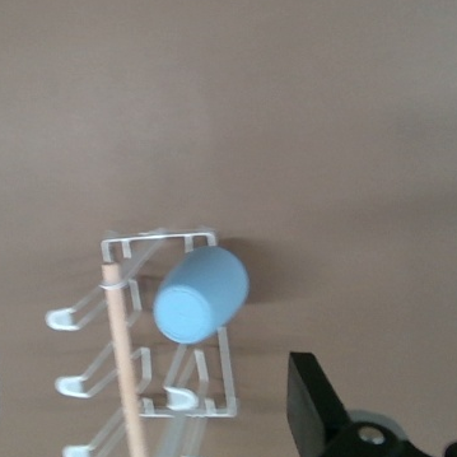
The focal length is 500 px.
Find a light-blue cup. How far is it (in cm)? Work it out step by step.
Position in the image: (204, 290)
Edges: (172, 270), (227, 321)
Size in pixels = sqrt((227 - 172)**2 + (321 - 270)**2) = 75 px
Real size ~ 6.7 cm
Distance = focal length * real size / size in pixels = 500 * 6.7 / 75 = 44.7 cm
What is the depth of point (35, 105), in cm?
59.8
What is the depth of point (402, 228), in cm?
53.0
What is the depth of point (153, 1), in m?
0.550
